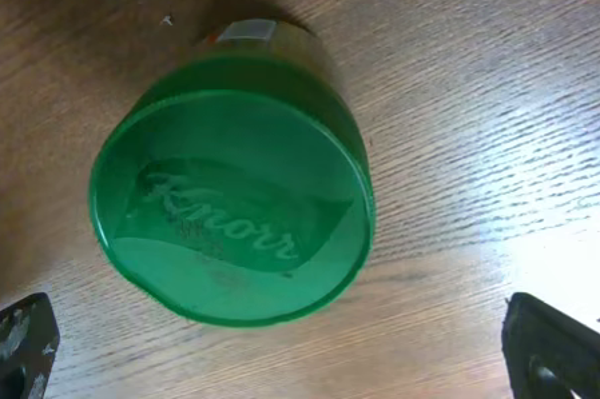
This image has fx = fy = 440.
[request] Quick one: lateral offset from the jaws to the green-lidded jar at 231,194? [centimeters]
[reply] 1.1 cm to the left, roughly.
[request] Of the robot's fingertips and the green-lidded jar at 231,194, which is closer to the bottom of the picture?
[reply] The robot's fingertips are closer to the bottom edge than the green-lidded jar at 231,194.
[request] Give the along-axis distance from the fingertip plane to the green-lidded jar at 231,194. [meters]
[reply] Around 0.012 m forward.
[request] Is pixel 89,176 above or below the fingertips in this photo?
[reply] In the photo, pixel 89,176 is above the fingertips.
